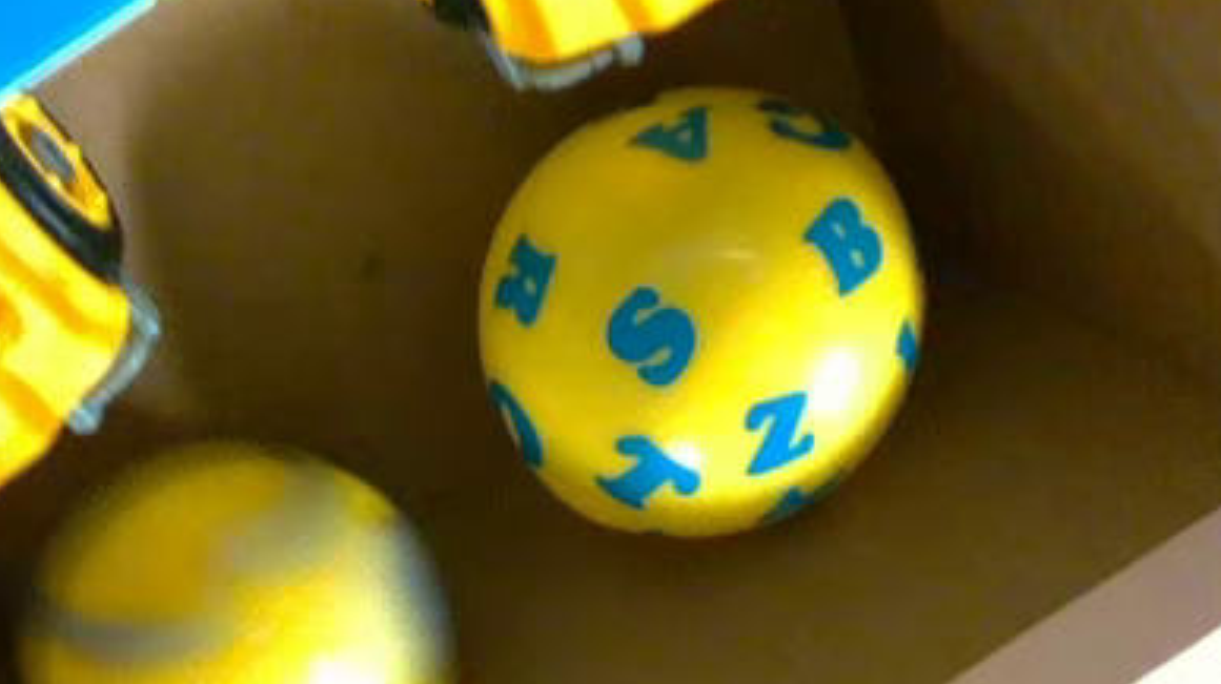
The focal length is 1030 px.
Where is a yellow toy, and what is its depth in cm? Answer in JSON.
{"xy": [701, 285], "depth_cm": 12.6}
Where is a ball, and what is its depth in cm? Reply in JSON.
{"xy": [238, 647], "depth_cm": 13.4}
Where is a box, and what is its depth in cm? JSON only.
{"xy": [1143, 67], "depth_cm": 12.1}
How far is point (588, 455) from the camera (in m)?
0.137
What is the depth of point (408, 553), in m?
0.152
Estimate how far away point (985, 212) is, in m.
0.168
